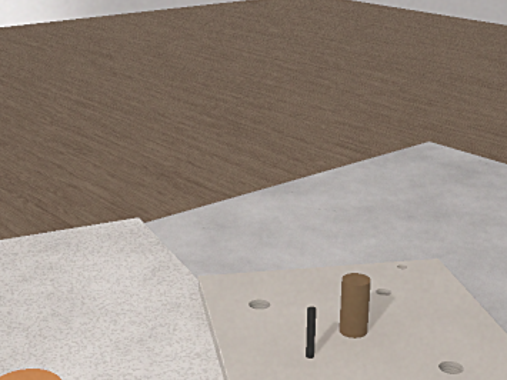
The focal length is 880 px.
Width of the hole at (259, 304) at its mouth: 1.3 cm
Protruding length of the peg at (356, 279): 3.2 cm
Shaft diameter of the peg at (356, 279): 1.6 cm
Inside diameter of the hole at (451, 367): 1.3 cm
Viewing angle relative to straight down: 70 deg
